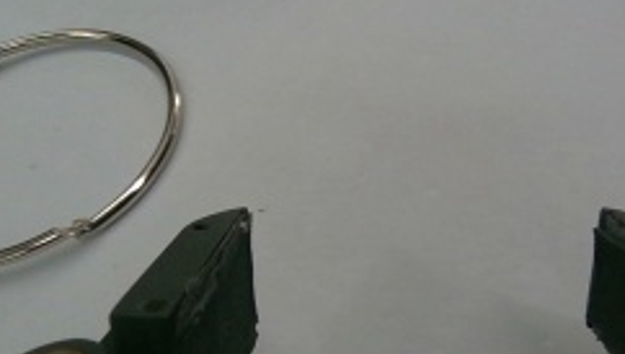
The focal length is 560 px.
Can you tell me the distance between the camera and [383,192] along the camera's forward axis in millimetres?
143

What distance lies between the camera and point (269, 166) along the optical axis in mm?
154

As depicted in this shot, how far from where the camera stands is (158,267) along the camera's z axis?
76 millimetres

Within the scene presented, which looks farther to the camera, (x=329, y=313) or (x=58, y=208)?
(x=58, y=208)

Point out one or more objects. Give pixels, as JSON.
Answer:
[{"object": "key ring", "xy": [19, 148]}]

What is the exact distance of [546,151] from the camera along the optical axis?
0.466 ft

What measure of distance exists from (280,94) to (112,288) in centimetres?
7.0

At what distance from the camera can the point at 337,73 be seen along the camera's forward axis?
17.0cm

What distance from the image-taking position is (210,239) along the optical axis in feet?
0.274

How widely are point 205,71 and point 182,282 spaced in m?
0.118

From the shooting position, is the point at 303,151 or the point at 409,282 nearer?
the point at 409,282

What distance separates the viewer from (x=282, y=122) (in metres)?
0.162

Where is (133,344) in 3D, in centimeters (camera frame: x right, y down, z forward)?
(-2.0, 1.9, 6.5)

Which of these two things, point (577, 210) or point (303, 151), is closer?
point (577, 210)

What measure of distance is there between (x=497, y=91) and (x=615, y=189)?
4.3 cm

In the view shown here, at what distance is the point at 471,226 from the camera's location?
13.3 cm

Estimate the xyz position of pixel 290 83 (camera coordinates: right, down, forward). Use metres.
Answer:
(-0.006, -0.027, 0.171)

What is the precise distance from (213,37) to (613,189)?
0.422 feet
